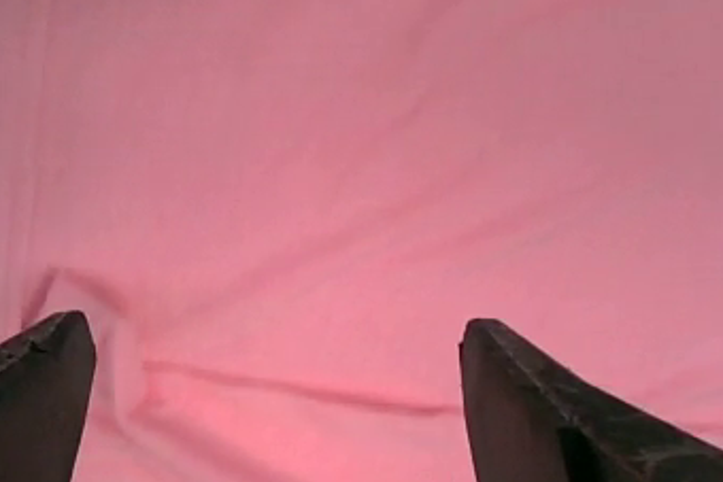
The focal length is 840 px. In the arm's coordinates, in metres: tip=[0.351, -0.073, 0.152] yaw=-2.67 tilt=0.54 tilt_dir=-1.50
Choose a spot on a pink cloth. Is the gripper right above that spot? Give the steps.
Pink cloth: at (358, 62)
Where the gripper would land: (196, 136)
Error right in the image ≈ 0.054 m
Error up in the image ≈ 0.022 m
Image right, in the arm's axes = (cos(yaw), sin(yaw)) = (cos(-2.67), sin(-2.67)) = (-0.891, -0.454)
Image up, in the arm's axes = (-sin(yaw), cos(yaw)) = (0.454, -0.891)
Move = error right · image right + error up · image up = 0.054 · (-0.891, -0.454) + 0.022 · (0.454, -0.891) = (-0.038, -0.044) m
Goal = tip + move = (0.351, -0.073) + (-0.038, -0.044) = (0.313, -0.117) m
Distance to move = √((-0.038)² + (-0.044)²) = 0.058 m
Lined up (within 0.02 m)? 0.058 ≥ 0.02, so no
